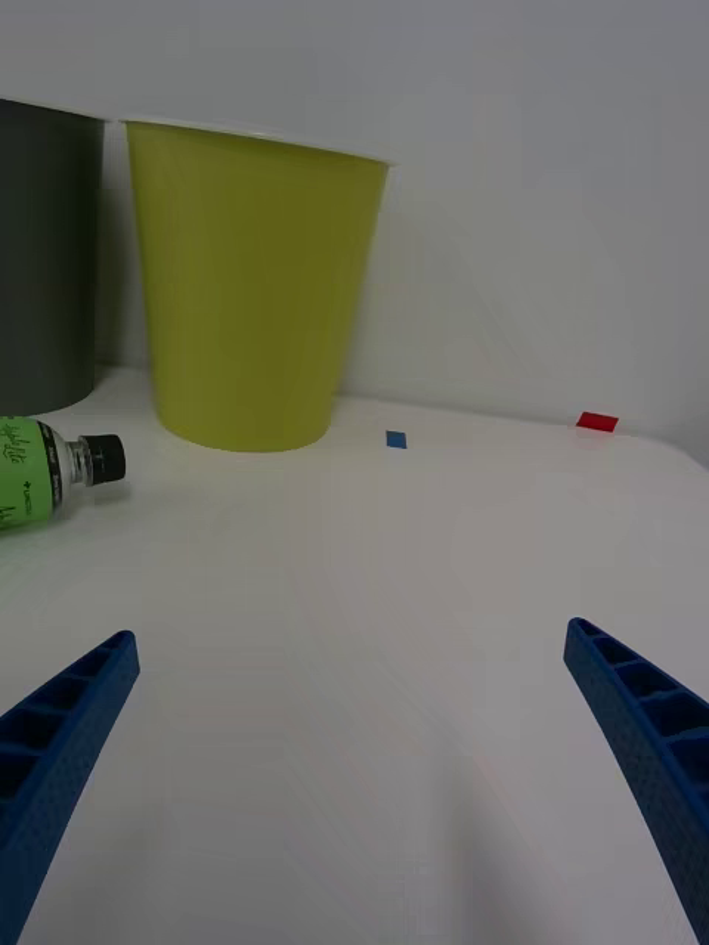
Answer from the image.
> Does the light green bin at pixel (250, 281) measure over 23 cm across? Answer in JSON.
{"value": false}
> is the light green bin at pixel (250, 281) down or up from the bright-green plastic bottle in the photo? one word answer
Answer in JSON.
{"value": "up"}
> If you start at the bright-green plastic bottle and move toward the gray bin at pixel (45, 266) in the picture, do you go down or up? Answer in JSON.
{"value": "up"}
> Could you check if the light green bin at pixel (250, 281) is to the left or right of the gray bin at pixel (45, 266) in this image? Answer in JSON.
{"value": "right"}
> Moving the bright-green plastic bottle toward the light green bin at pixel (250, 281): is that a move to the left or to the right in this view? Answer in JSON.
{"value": "right"}
